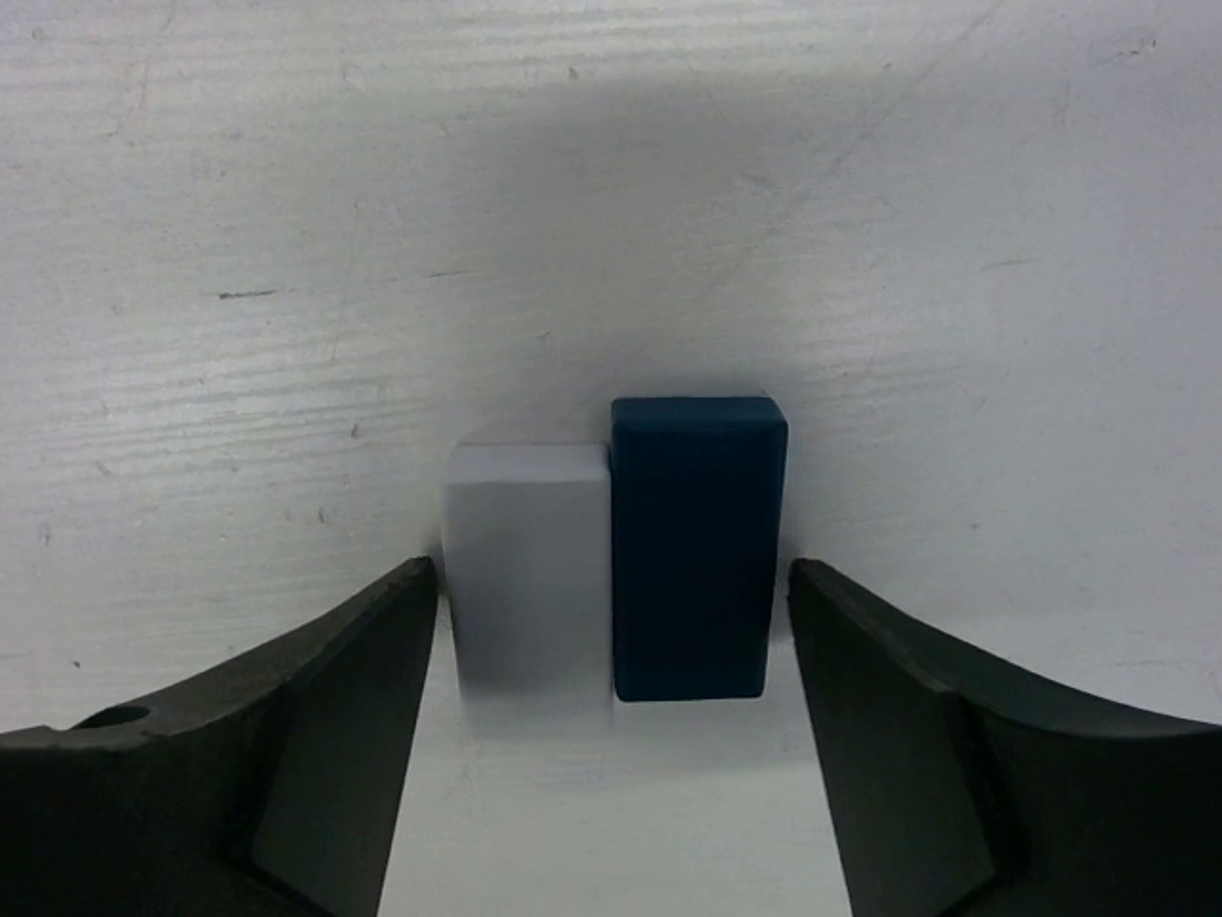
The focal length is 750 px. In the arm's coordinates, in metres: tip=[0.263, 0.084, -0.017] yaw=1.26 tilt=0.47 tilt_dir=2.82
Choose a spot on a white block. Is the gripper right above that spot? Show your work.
White block: pixel (527, 507)
Going straight down, the gripper lands at: (619, 560)
Offset right in the image ≈ -0.016 m
Offset up in the image ≈ 0.019 m
Image right, in the arm's axes = (cos(yaw), sin(yaw)) = (cos(1.26), sin(1.26)) = (0.306, 0.952)
Image up, in the arm's axes = (-sin(yaw), cos(yaw)) = (-0.952, 0.306)
Move = offset right × image right + offset up × image up = -0.016 × (0.306, 0.952) + 0.019 × (-0.952, 0.306) = (-0.023, -0.009) m
Goal = tip + move = (0.263, 0.084) + (-0.023, -0.009) = (0.240, 0.075) m
Length of the move = √((-0.023)² + (-0.009)²) = 0.025 m
Lined up (within 0.02 m)? 0.025 ≥ 0.02, so no
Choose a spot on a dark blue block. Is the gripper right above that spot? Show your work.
Dark blue block: pixel (697, 463)
Going straight down, the gripper lands at: (619, 560)
Offset right in the image ≈ 0.014 m
Offset up in the image ≈ 0.026 m
Image right, in the arm's axes = (cos(yaw), sin(yaw)) = (cos(1.26), sin(1.26)) = (0.306, 0.952)
Image up, in the arm's axes = (-sin(yaw), cos(yaw)) = (-0.952, 0.306)
Move = offset right × image right + offset up × image up = 0.014 × (0.306, 0.952) + 0.026 × (-0.952, 0.306) = (-0.020, 0.021) m
Goal = tip + move = (0.263, 0.084) + (-0.020, 0.021) = (0.243, 0.105) m
Length of the move = √((-0.020)² + 0.021²) = 0.029 m
Lined up (within 0.02 m)? 0.029 ≥ 0.02, so no
